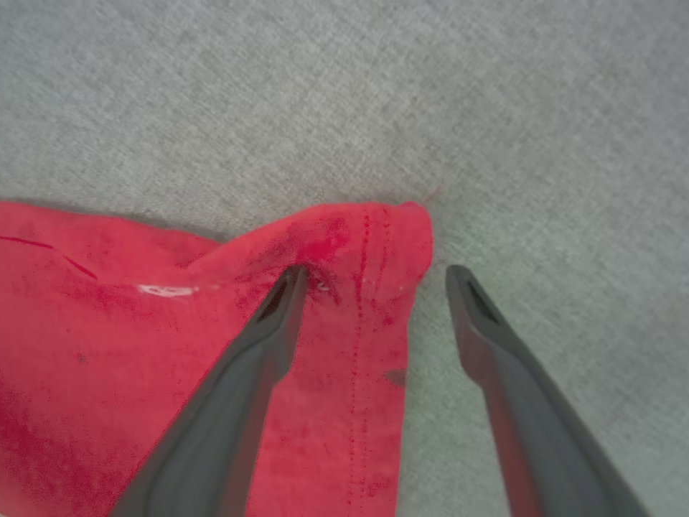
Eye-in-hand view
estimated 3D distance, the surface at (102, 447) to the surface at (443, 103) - 175 millimetres.
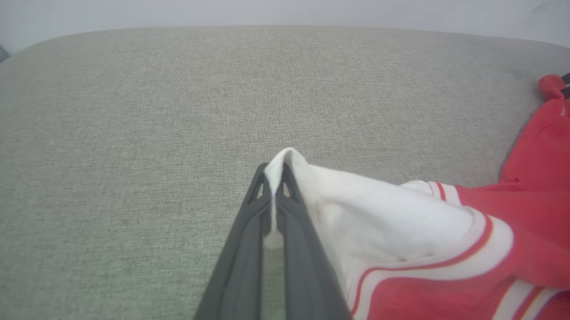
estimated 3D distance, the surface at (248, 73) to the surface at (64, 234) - 205 millimetres.
